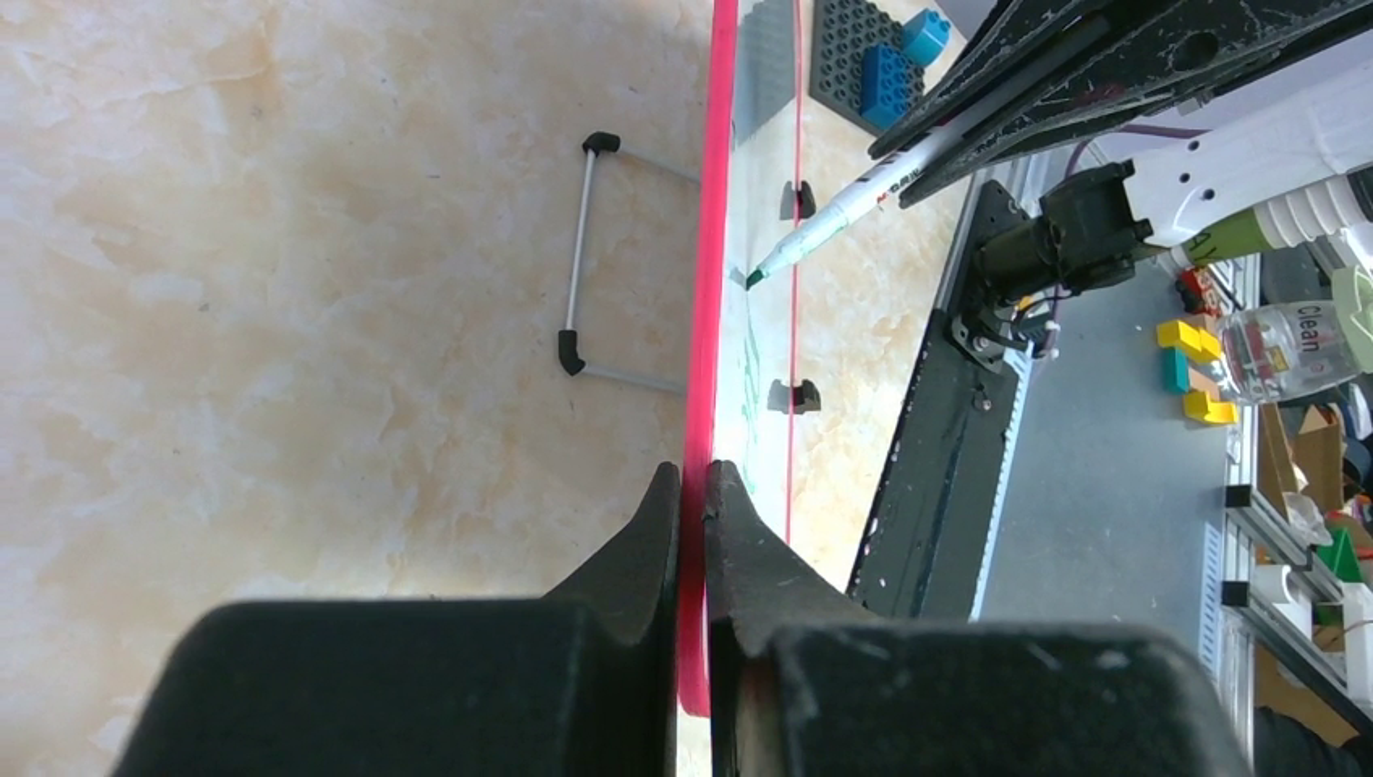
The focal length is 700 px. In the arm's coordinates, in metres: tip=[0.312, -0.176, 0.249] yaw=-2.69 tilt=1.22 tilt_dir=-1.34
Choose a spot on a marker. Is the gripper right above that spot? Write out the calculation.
Marker: at (902, 162)
Where the gripper would land: (453, 544)
Gap right in the picture ≈ 0.065 m
Gap up in the picture ≈ 0.096 m
Picture right, in the arm's axes = (cos(yaw), sin(yaw)) = (cos(-2.69), sin(-2.69)) = (-0.900, -0.436)
Picture up, in the arm's axes = (-sin(yaw), cos(yaw)) = (0.436, -0.900)
Move = gap right × picture right + gap up × picture up = 0.065 × (-0.900, -0.436) + 0.096 × (0.436, -0.900) = (-0.017, -0.115) m
New position = tip + move = (0.312, -0.176) + (-0.017, -0.115) = (0.295, -0.291) m
Length of the move = √((-0.017)² + (-0.115)²) = 0.116 m
Lined up (within 0.02 m)? 0.116 ≥ 0.02, so no
